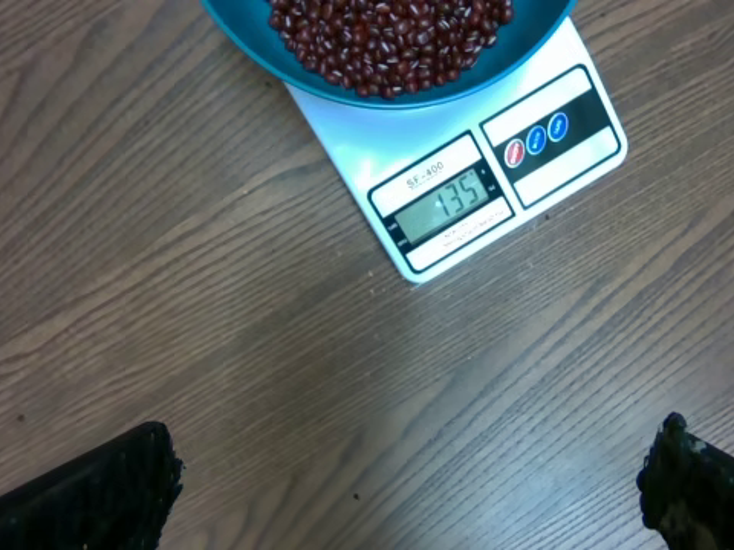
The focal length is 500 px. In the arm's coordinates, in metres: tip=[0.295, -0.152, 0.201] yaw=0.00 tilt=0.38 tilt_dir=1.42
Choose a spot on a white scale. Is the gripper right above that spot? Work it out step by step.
White scale: at (457, 167)
Going straight down, the gripper lands at: (398, 303)
Gap right in the image ≈ 0.033 m
Gap up in the image ≈ 0.080 m
Image right, in the arm's axes = (cos(yaw), sin(yaw)) = (cos(0.00), sin(0.00)) = (1.000, 0.000)
Image up, in the arm's axes = (-sin(yaw), cos(yaw)) = (0.000, 1.000)
Move = gap right · image right + gap up · image up = 0.033 · (1.000, 0.000) + 0.080 · (0.000, 1.000) = (0.033, 0.080) m
Target = tip + move = (0.295, -0.152) + (0.033, 0.080) = (0.328, -0.072) m
Distance to move = √(0.033² + 0.080²) = 0.087 m
Lined up (within 0.02 m)? 0.087 ≥ 0.02, so no
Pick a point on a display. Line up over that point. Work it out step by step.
Display: at (451, 200)
Going straight down, the gripper lands at: (398, 303)
Gap right in the image ≈ 0.030 m
Gap up in the image ≈ 0.062 m
Image right, in the arm's axes = (cos(yaw), sin(yaw)) = (cos(0.00), sin(0.00)) = (1.000, 0.000)
Image up, in the arm's axes = (-sin(yaw), cos(yaw)) = (0.000, 1.000)
Move = gap right · image right + gap up · image up = 0.030 · (1.000, 0.000) + 0.062 · (0.000, 1.000) = (0.030, 0.062) m
Target = tip + move = (0.295, -0.152) + (0.030, 0.062) = (0.325, -0.090) m
Distance to move = √(0.030² + 0.062²) = 0.069 m
Already lined up (within 0.02 m)? 0.069 ≥ 0.02, so no
